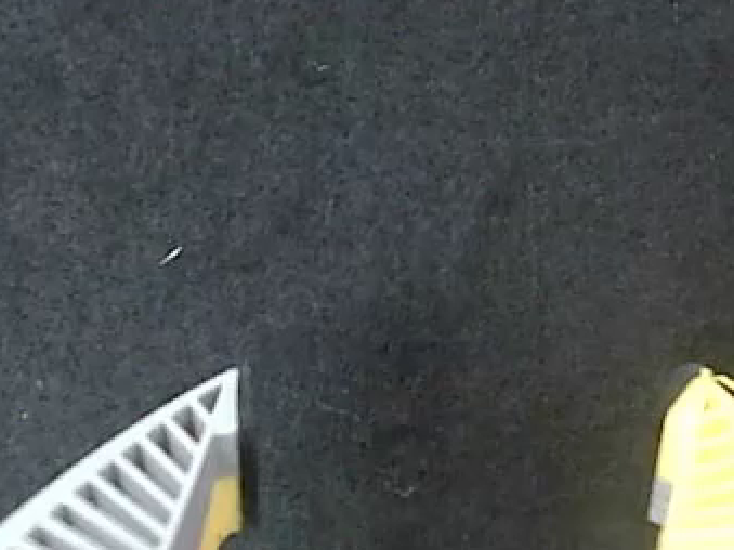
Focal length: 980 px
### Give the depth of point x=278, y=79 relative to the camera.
Roughly 6.8in

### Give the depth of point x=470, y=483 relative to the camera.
Roughly 6.2in

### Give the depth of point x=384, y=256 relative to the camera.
Roughly 6.5in

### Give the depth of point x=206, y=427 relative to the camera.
Roughly 4.4in

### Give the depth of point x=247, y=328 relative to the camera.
Roughly 6.4in

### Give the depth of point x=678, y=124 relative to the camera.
Roughly 6.6in

